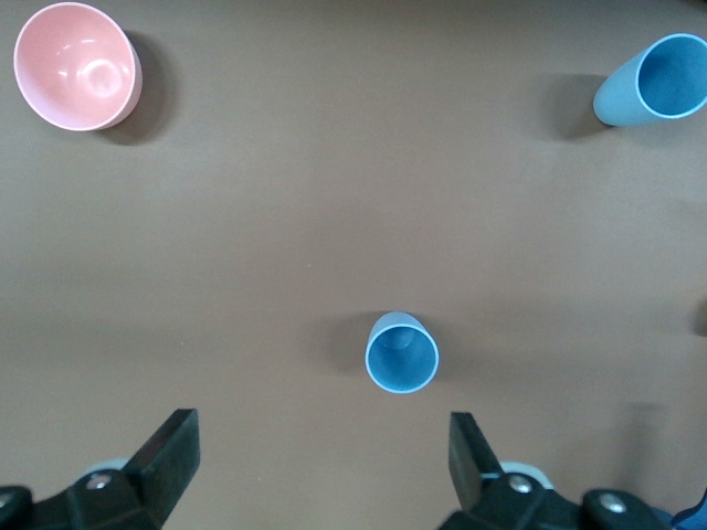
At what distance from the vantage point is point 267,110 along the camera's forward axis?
20.59 inches

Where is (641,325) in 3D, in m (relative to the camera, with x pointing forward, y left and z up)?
(0.551, -0.371, -0.076)

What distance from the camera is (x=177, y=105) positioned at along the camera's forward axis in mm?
524

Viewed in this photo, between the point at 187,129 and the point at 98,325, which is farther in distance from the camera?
the point at 98,325

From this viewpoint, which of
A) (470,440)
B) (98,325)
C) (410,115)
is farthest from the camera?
(98,325)

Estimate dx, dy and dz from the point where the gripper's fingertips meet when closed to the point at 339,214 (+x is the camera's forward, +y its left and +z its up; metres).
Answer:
(0.376, 0.010, 0.125)

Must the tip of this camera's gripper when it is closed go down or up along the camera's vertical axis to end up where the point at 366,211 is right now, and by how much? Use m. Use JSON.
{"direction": "up", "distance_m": 0.129}

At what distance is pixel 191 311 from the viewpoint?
0.56 metres

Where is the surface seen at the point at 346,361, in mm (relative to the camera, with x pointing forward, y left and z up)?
(568, 13, -126)

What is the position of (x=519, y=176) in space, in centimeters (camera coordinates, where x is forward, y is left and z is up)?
(52.7, -20.2, 11.2)

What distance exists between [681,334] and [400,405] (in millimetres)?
378

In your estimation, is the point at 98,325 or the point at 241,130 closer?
the point at 241,130

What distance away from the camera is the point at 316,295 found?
55.5cm

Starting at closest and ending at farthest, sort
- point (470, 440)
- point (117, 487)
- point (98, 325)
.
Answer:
point (117, 487) → point (470, 440) → point (98, 325)

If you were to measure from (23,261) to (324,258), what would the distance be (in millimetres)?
397

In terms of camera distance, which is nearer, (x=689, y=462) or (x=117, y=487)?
(x=117, y=487)

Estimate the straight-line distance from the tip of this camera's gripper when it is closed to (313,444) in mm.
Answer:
464

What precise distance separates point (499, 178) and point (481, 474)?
0.47 m

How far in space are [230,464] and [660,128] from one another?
2.327 feet

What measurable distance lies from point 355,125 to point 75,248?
0.40 metres

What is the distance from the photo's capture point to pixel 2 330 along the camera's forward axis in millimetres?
572

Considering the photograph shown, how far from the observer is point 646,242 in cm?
53.6

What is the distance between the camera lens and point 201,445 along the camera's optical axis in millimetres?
591

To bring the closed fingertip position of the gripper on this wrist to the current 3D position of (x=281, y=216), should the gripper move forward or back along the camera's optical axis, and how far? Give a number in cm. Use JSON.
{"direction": "forward", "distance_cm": 37.8}

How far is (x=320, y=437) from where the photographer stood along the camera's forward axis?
585mm

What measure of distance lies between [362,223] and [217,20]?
0.986 feet

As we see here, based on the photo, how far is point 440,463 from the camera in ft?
1.92
